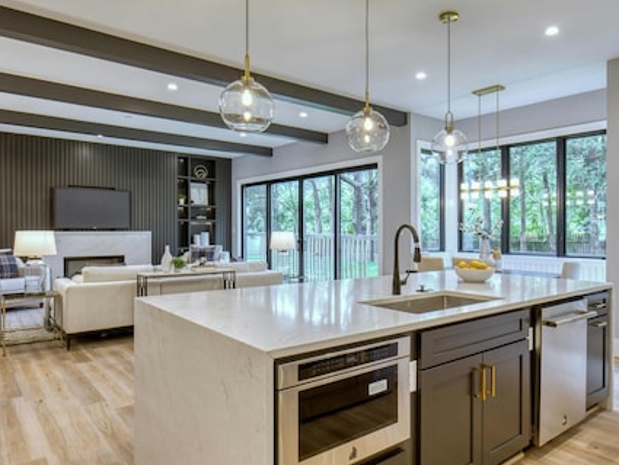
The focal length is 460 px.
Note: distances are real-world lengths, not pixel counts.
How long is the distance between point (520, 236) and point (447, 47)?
3.11 m

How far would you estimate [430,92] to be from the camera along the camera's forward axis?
549cm

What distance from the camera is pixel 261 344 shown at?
1420 millimetres

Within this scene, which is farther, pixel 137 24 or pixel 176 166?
pixel 176 166

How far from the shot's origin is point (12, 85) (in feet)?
17.3

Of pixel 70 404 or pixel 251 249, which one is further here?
pixel 251 249

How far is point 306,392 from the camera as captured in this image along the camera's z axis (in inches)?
57.3

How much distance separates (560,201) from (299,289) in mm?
4460

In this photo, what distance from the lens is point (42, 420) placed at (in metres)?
3.07

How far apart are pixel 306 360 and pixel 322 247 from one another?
687 centimetres

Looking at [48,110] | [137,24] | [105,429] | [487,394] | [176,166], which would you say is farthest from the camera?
[176,166]

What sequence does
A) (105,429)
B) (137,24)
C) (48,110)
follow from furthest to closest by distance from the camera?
(48,110) > (137,24) > (105,429)

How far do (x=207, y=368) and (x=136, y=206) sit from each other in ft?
28.3

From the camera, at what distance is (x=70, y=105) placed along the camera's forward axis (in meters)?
6.52

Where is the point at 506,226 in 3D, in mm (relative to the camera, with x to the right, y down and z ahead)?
(2799, -83, 6241)

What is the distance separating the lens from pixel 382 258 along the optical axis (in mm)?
6805

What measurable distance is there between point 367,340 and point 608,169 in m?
3.89

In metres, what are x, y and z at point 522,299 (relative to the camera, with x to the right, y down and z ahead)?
(1.10, 0.35, 2.26)

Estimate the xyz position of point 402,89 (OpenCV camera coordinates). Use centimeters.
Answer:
(113, -171, 542)

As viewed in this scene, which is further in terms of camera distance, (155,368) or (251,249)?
(251,249)

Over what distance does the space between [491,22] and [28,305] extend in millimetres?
7528

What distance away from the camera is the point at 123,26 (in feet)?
12.9

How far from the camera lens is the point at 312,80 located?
5.22 metres
